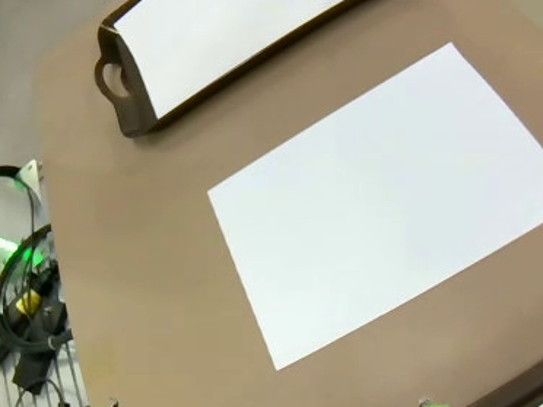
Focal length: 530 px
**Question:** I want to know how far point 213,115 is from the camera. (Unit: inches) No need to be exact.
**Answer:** I'd say 23 inches.

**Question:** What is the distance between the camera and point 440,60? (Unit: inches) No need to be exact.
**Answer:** 20 inches, roughly.

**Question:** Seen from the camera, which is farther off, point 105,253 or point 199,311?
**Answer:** That's point 105,253.

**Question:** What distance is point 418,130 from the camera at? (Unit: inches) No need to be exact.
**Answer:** That's 19 inches.

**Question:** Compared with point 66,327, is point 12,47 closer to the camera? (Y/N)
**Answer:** N.

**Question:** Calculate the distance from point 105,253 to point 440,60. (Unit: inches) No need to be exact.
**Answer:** I get 16 inches.

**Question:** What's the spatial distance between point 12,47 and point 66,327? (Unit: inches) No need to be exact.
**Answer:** They're about 117 inches apart.

